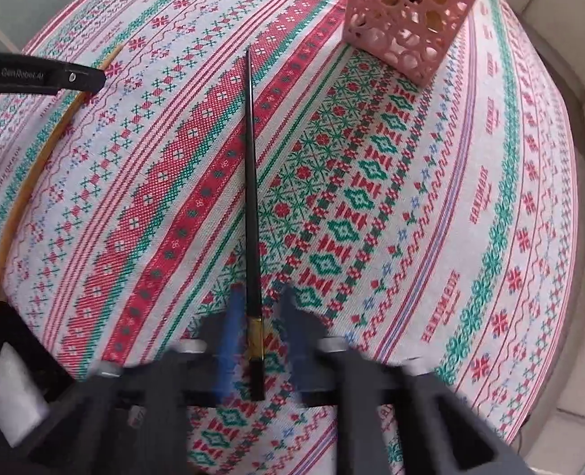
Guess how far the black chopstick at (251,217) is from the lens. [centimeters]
It's roughly 12.3 cm from the lens.
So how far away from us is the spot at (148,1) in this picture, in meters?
Depth: 0.150 m.
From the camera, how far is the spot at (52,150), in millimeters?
Depth: 124 mm.
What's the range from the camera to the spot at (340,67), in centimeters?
Somewhere near 14.6 cm.
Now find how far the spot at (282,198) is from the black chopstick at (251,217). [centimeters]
It comes to 1.8 cm.
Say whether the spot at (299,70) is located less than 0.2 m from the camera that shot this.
Yes
